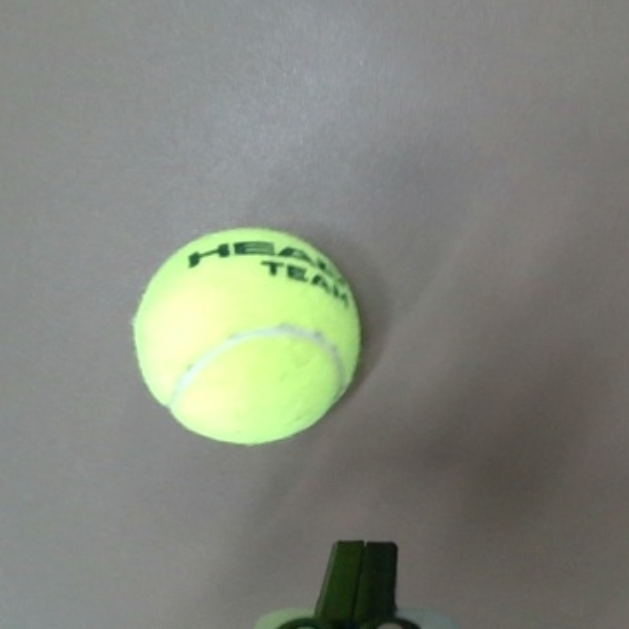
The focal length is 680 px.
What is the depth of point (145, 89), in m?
0.220
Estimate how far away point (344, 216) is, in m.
0.230
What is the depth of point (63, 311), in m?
0.226
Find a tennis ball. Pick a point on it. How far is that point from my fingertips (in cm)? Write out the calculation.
Where the fingertips would meet: pixel (362, 580), depth ≈ 16.4 cm
Tennis ball: pixel (247, 325), depth ≈ 18.1 cm
Ahead = object depth - fingertip depth = 18.1 - 16.4 = 1.7 cm
Right of the fingertips ≈ -3.2 cm
Down from the fingertips ≈ -6.2 cm
Distance = √(ahead² + right² + down²) = √(1.7² + (-3.2)² + (-6.2)²) = 7.2 cm
